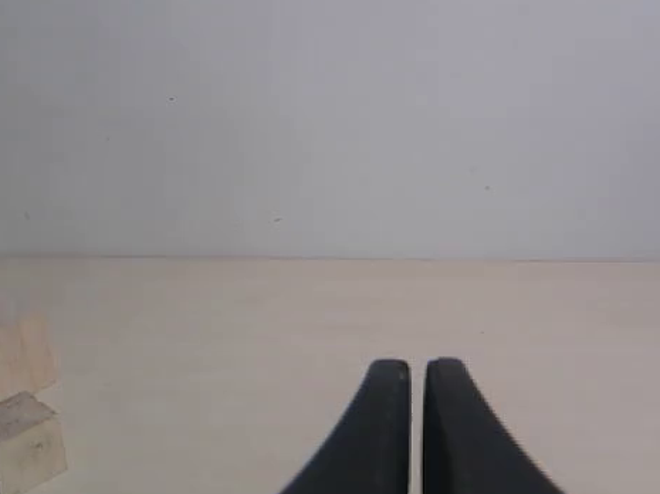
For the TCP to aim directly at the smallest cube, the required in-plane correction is 22.1 centimeters left and 18.9 centimeters down.
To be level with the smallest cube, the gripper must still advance 22.9 centimeters.
